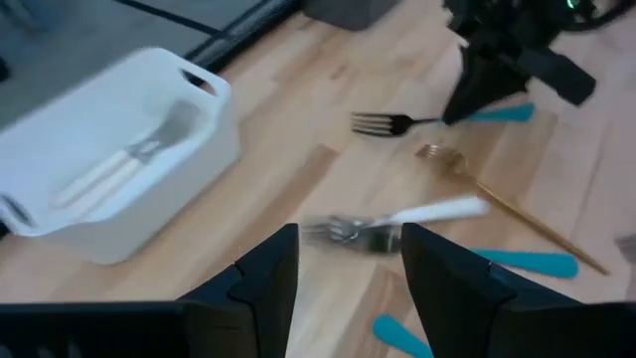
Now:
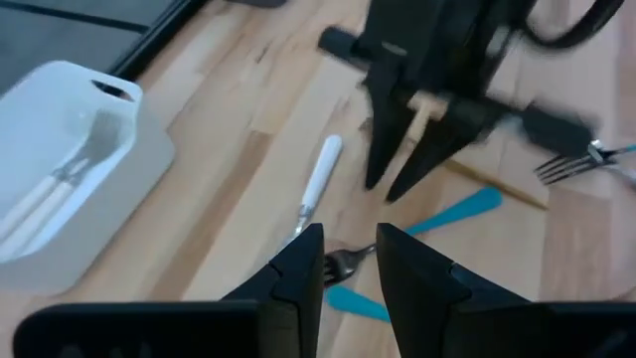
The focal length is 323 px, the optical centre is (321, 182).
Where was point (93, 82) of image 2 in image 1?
[182, 70]
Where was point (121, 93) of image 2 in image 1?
[204, 85]
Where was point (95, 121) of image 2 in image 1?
[173, 108]
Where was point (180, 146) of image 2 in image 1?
[246, 146]
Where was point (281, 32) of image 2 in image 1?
[360, 55]
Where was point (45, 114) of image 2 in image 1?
[133, 94]
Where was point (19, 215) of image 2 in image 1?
[90, 182]
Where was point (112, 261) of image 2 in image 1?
[165, 243]
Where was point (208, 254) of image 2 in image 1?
hidden
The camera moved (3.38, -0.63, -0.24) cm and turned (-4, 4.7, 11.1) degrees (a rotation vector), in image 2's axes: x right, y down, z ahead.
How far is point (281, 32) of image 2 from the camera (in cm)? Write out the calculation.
In image 1: (360, 55)
Lens distortion: small
Corrected for the turn = (360, 55) rotated by (4, -4.7, -11.1) degrees = (306, 26)
Parallax in x = 306 − 281 = 25 px
Pixels from centre = 306 − 321 = -15 px
Depth = (focal length × move right − pixels from centre × move ahead) / parallax = (323 × 3.38 − (-15) × (-0.24)) / 25 = (1091.74 − 3.6) / 25 = 1088.14 / 25 = 43.5 cm
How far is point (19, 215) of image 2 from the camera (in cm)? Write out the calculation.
In image 1: (90, 182)
Lens distortion: small
Corrected for the turn = (90, 182) rotated by (4, -4.7, -11.1) degrees = (51, 209)
Parallax in x = 51 − 19 = 32 px
Pixels from centre = 51 − 321 = -270 px
Depth = (focal length × move right − pixels from centre × move ahead) / parallax = (323 × 3.38 − (-270) × (-0.24)) / 32 = (1091.74 − 64.8) / 32 = 1026.94 / 32 = 32.1 cm
